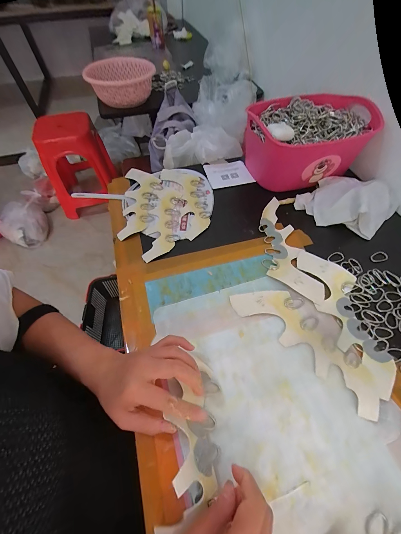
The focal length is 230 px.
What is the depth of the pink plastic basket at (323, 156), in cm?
53.6
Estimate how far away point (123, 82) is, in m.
0.74
